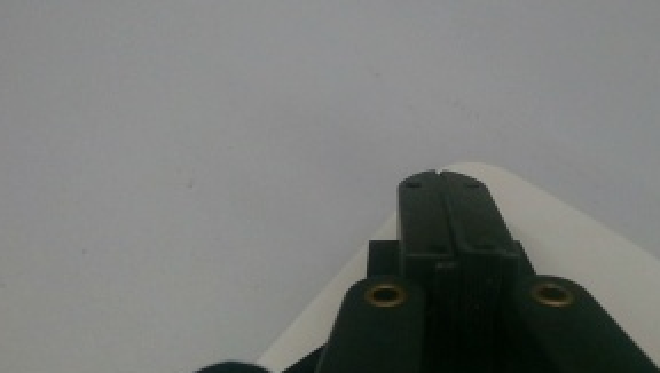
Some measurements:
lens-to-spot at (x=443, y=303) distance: 70 millimetres
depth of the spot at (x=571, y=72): 184 millimetres
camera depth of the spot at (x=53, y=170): 174 millimetres
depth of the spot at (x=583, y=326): 59 millimetres
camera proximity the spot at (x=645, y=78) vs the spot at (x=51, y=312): The spot at (x=51, y=312)
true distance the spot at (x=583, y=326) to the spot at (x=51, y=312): 138 millimetres
